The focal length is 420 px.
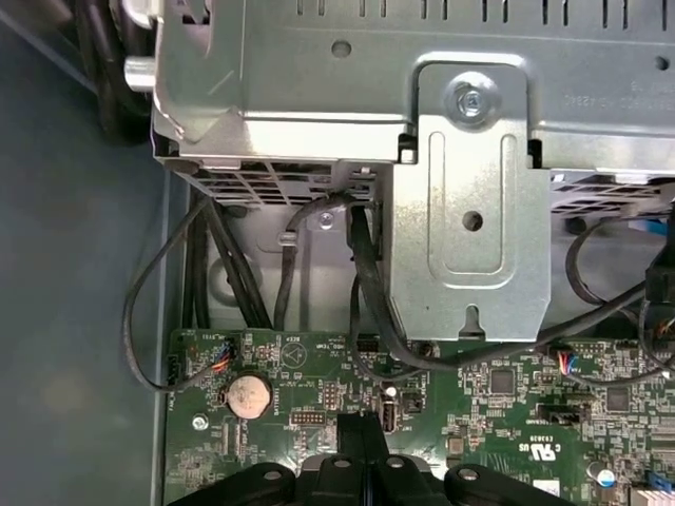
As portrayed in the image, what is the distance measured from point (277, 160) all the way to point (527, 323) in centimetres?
9.0

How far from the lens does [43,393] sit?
0.118 meters

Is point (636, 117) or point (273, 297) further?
point (273, 297)

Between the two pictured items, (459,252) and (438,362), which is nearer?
(459,252)

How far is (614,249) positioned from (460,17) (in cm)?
16.1

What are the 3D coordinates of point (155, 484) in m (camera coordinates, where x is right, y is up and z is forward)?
(-0.083, -0.105, 0.192)

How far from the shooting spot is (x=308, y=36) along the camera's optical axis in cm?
12.7

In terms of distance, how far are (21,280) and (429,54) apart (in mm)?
133

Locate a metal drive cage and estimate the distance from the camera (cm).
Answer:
(464,158), 12.5 cm

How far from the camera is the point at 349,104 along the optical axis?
0.126m

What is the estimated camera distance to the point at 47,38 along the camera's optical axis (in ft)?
0.375

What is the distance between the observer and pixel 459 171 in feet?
0.410

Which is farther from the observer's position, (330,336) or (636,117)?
(330,336)

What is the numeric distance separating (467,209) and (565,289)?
0.426ft

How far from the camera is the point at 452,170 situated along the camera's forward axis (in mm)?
125

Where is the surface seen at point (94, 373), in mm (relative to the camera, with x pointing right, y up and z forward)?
(-83, -40, 143)

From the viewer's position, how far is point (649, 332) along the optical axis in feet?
0.661

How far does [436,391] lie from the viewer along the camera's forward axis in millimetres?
203
